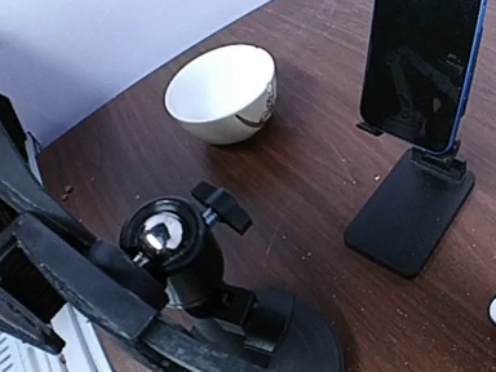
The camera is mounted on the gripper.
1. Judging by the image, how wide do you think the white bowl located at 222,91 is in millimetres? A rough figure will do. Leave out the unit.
113
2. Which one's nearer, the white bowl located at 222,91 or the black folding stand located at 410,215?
black folding stand
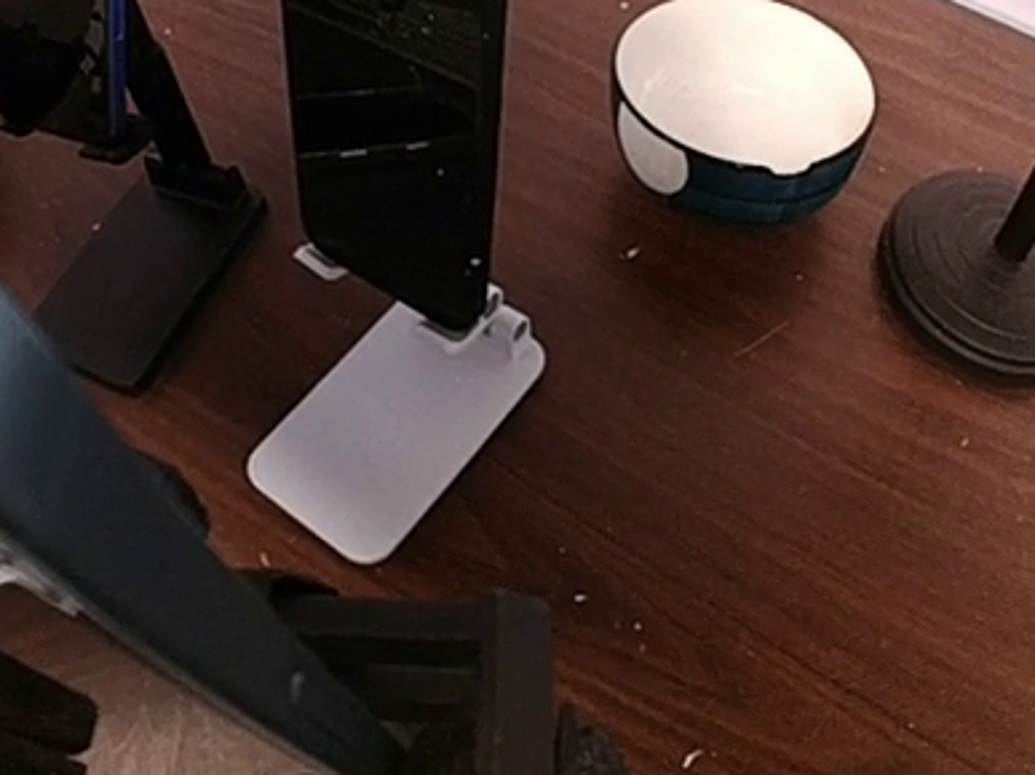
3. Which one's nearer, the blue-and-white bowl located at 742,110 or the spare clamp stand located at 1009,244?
spare clamp stand
